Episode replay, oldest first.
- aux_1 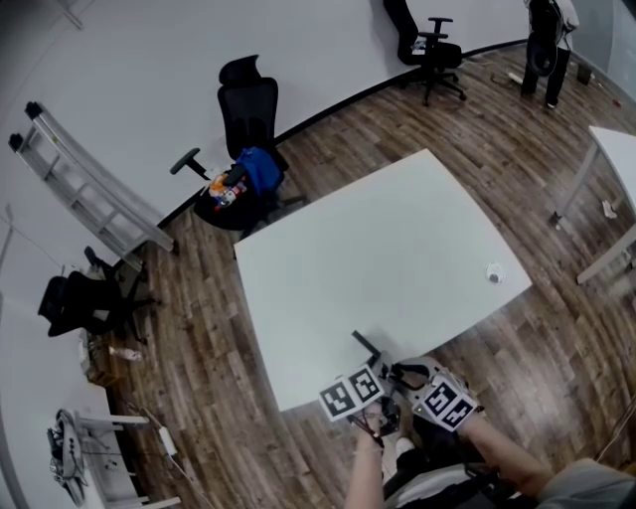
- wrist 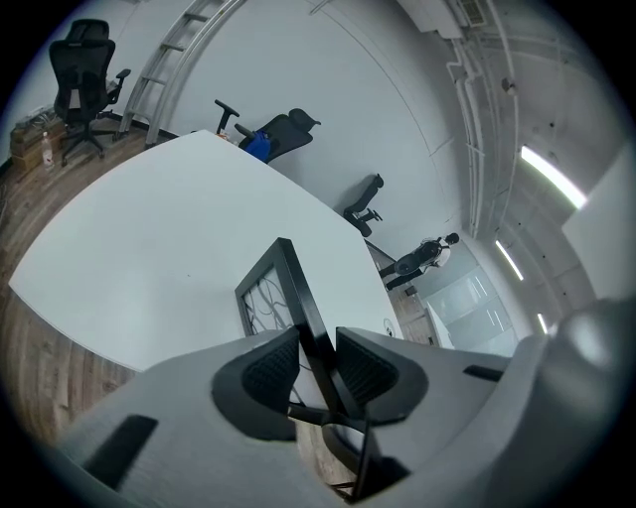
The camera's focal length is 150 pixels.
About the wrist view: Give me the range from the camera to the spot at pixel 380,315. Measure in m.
0.42 m.
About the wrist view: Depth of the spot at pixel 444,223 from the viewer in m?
3.54 m.
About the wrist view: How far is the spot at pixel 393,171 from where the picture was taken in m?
2.18 m.
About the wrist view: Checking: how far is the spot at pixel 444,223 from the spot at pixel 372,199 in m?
2.85 m.
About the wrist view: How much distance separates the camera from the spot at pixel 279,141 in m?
1.06 m.
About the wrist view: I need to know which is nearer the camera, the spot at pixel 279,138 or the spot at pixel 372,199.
The spot at pixel 279,138.
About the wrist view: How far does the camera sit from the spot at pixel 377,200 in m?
2.60 m.
